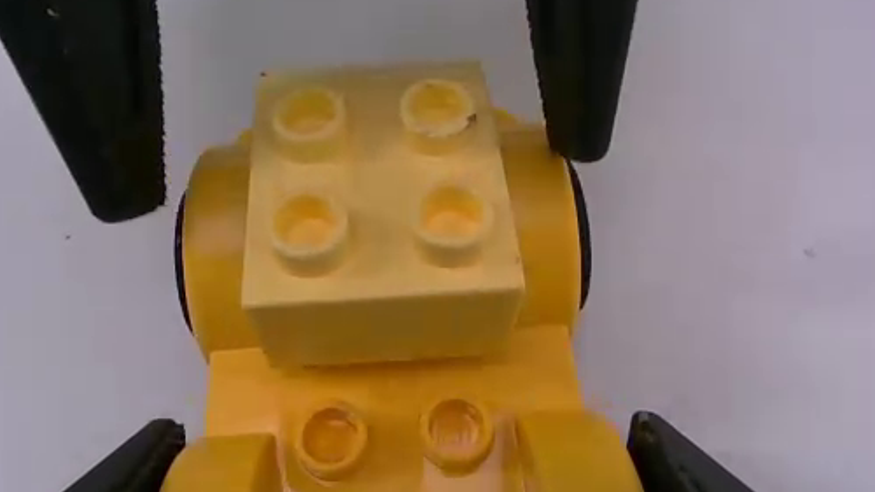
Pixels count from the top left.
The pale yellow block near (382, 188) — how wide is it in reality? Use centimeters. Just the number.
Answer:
3.2
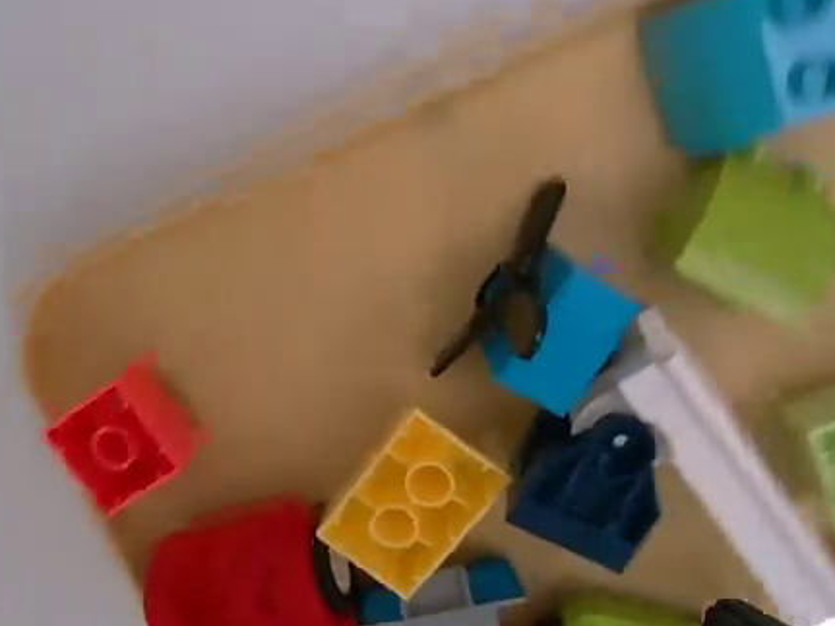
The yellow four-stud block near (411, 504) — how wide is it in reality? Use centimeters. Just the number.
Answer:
3.4
